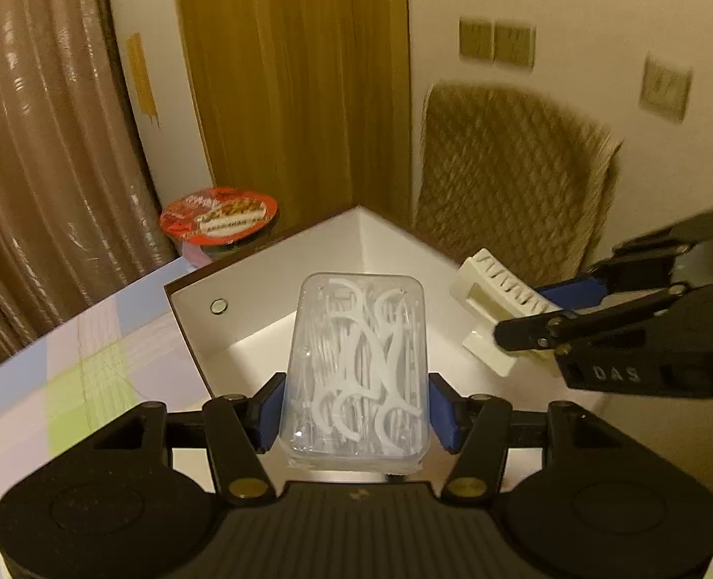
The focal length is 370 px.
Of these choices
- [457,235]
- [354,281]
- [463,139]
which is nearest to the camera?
[354,281]

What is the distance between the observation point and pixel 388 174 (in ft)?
2.85

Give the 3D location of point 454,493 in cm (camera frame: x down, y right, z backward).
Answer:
(3.7, 1.8, -5.9)

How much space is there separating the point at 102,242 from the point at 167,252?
28.1 centimetres

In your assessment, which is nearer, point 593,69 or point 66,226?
point 593,69

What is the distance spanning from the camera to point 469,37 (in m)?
0.59

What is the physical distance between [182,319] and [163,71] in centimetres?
52.3

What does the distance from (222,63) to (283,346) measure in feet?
1.46

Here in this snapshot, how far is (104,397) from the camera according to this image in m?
0.36

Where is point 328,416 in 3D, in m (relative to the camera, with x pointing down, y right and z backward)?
(0.045, -0.010, -0.127)

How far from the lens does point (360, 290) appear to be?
0.16 m

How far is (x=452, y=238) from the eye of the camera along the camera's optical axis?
803 millimetres

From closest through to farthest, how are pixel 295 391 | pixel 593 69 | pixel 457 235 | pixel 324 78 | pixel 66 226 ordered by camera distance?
pixel 295 391
pixel 593 69
pixel 324 78
pixel 457 235
pixel 66 226

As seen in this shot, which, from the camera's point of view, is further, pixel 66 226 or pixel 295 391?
pixel 66 226

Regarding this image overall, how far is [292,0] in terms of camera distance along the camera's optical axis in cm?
49.1

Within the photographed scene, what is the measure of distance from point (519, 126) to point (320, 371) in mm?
616

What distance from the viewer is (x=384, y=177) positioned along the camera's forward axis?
2.833 ft

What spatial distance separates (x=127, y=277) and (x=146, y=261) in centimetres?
10.5

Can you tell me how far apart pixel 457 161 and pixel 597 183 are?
30.1 centimetres

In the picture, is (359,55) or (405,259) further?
(359,55)

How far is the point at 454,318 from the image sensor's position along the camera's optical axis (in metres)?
0.37

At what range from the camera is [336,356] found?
0.463ft

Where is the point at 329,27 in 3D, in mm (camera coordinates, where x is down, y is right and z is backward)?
(-481, -50, -566)
